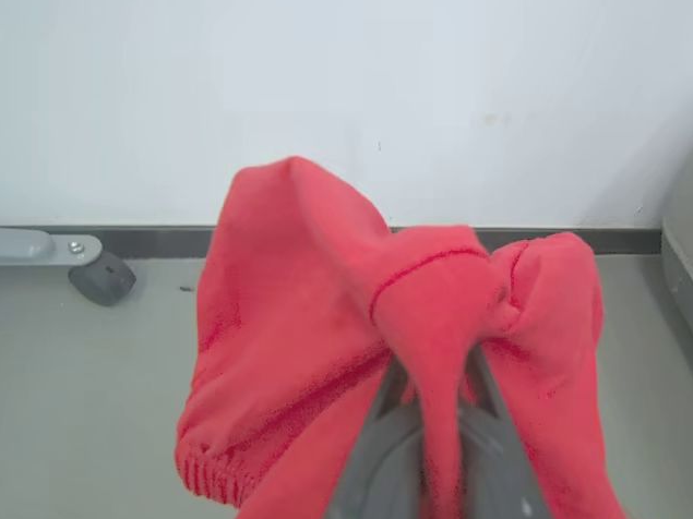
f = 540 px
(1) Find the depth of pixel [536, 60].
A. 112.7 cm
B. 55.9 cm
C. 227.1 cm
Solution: B
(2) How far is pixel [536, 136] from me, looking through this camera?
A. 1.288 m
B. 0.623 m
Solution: B
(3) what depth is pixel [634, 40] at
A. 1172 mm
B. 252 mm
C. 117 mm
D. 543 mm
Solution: D
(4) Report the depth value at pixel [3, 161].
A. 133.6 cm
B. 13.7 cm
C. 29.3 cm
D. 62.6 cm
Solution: D
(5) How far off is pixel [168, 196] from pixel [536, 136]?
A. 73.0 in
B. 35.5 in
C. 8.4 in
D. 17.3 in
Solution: D
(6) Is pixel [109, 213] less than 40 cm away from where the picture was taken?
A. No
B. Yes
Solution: A
